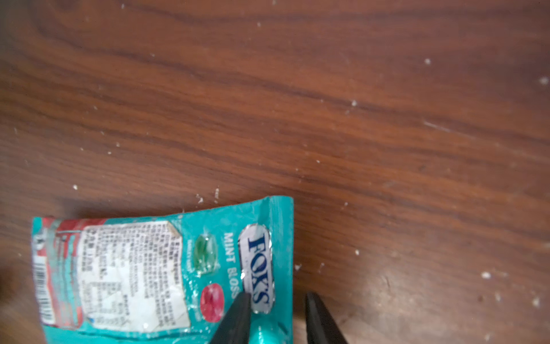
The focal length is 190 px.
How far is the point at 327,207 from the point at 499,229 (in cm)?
7.0

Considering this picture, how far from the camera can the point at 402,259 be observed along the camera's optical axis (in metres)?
0.087

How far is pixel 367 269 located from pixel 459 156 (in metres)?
0.059

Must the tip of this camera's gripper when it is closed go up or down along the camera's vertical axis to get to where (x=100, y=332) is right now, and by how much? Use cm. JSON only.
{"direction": "down", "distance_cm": 2.1}

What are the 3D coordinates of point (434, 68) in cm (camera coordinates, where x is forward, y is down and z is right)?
(7.7, -4.3, 6.4)

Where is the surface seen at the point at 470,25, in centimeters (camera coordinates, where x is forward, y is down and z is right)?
(7.4, -5.7, 7.5)

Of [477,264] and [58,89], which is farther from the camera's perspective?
[58,89]

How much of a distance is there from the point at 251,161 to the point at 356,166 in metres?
0.050

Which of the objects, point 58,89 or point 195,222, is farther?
point 58,89

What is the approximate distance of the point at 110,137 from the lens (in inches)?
4.33

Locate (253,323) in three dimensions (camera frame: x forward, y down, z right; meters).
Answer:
(0.083, 0.056, -0.009)

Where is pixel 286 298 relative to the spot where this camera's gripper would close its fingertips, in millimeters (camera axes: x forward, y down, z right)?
(-12, -4, 5)

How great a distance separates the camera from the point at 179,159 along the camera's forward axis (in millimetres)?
103

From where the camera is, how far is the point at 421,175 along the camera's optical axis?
0.271 ft

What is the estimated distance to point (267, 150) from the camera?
0.308 ft

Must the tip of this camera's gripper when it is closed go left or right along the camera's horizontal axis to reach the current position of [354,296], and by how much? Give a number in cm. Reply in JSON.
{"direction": "right", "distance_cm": 3.9}

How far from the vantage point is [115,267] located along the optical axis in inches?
3.65

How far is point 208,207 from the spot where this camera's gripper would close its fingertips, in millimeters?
53

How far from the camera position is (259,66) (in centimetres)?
9.0

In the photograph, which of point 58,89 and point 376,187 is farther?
point 58,89

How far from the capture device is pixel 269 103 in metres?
0.091

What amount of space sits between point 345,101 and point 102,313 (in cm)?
15.1

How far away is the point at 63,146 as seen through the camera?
0.117 meters

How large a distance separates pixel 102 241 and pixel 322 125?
12.0 cm

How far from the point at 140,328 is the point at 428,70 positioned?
6.64 inches
